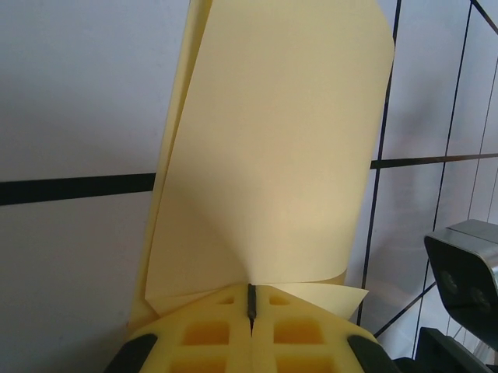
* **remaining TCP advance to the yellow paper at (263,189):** 1.5 cm
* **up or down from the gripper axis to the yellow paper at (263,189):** up
